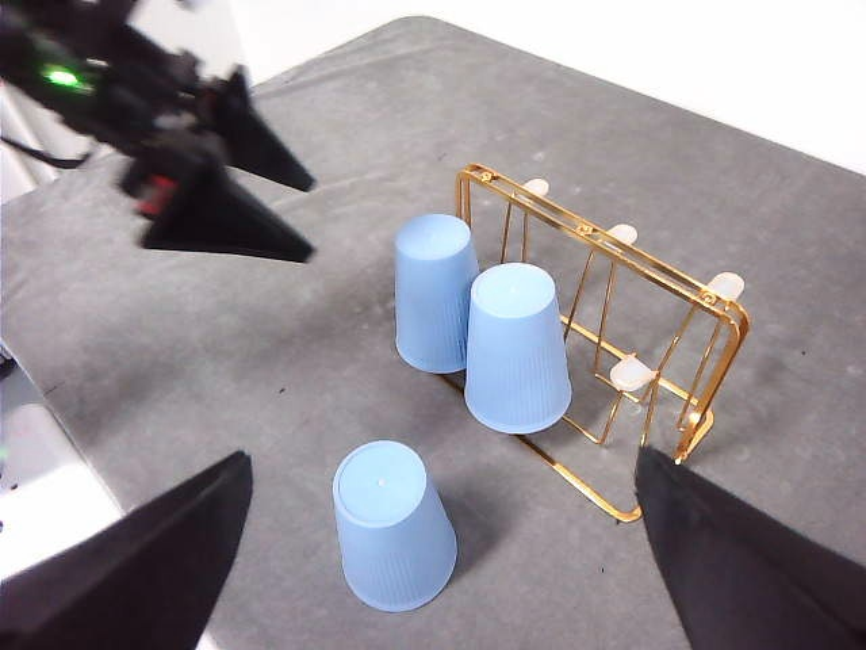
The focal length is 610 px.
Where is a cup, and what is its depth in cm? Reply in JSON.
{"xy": [518, 385], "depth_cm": 42.1}
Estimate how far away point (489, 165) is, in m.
0.75
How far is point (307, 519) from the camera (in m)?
0.46
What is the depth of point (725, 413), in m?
0.50
